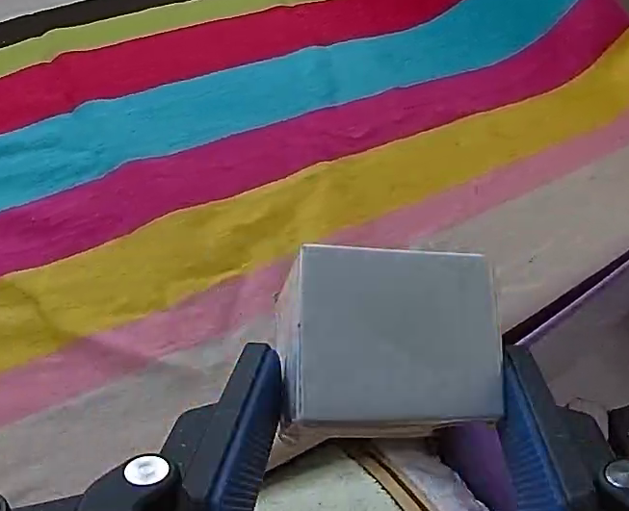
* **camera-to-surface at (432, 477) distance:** 0.217 m
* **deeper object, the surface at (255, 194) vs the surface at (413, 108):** the surface at (413, 108)
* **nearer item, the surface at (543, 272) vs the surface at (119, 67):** the surface at (543, 272)
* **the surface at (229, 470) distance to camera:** 0.083 m
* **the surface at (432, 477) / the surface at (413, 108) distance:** 0.216 m
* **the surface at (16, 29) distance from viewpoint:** 0.377 m
